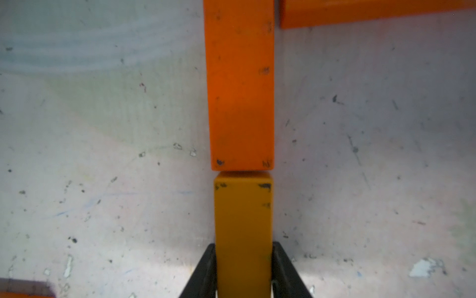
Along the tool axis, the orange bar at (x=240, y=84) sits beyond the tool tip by 1.2 centimeters.
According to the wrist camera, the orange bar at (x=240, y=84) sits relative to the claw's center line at 8.1 centimeters up.
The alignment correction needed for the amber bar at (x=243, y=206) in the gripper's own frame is 0.1 centimeters to the right and 3.3 centimeters up.
